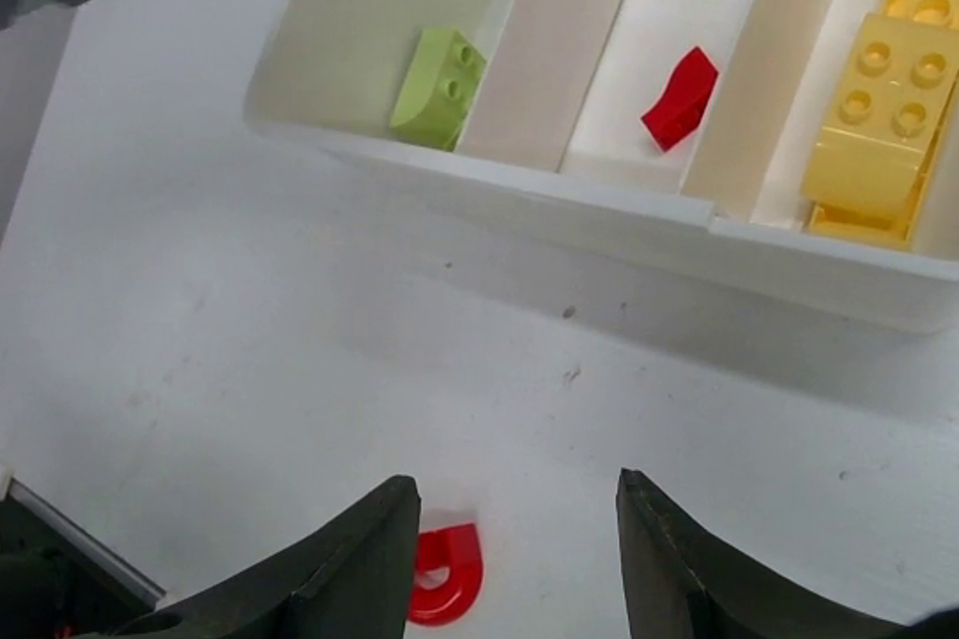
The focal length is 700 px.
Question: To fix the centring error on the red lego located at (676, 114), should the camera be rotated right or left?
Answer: right

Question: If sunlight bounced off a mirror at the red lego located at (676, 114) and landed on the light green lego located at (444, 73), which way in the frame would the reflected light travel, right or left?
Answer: left

